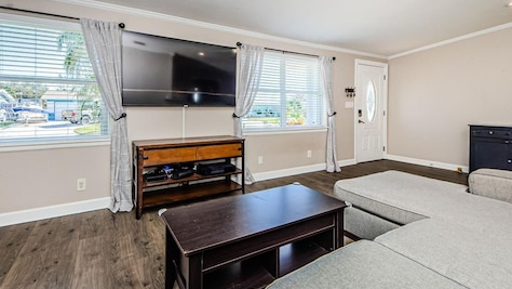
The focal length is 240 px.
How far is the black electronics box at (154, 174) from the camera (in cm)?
276.0
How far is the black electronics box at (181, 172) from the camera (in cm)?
288.2
